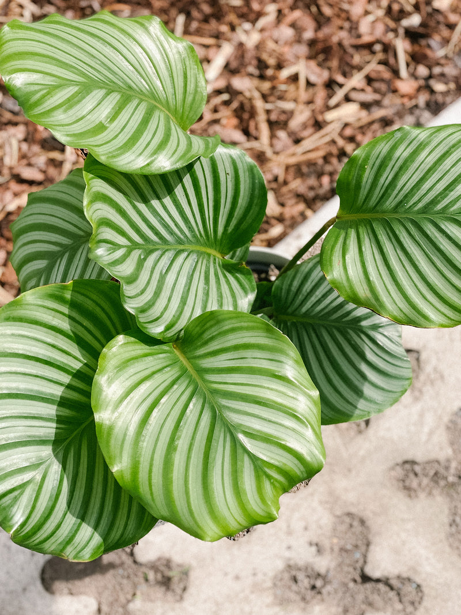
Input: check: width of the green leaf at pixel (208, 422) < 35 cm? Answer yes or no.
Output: Yes.
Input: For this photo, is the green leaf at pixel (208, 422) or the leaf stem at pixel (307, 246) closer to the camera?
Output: green leaf
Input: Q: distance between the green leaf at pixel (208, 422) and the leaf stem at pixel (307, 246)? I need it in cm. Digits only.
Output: 21
